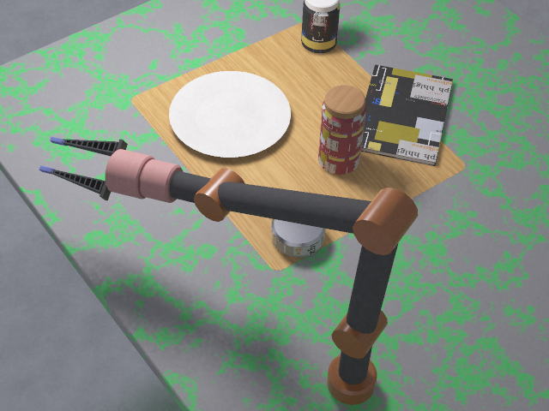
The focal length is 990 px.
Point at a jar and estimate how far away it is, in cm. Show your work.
Location: (341, 129)
Endpoints: (321, 127), (363, 132)
Size in the image = sqrt((363 - 321)**2 + (132 - 127)**2) = 42 px
True size ~ 6.7 cm
Distance = focal length * true size / size in the image = 990 * 6.7 / 42 = 157.9 cm
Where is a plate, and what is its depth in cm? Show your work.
Location: (230, 114)
Endpoints: (169, 114), (290, 114)
Size in the image = 290 - 169 = 121 px
True size ~ 21.0 cm
Distance = focal length * true size / size in the image = 990 * 21.0 / 121 = 171.8 cm
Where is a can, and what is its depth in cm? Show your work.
Location: (296, 238)
Endpoints: (271, 235), (322, 245)
Size in the image = sqrt((322 - 271)**2 + (245 - 235)**2) = 52 px
True size ~ 8.0 cm
Distance = focal length * true size / size in the image = 990 * 8.0 / 52 = 152.3 cm
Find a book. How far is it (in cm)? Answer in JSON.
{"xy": [405, 115], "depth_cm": 173.0}
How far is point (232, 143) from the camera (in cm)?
168.5
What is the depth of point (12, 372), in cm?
222.4
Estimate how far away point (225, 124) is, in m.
1.715
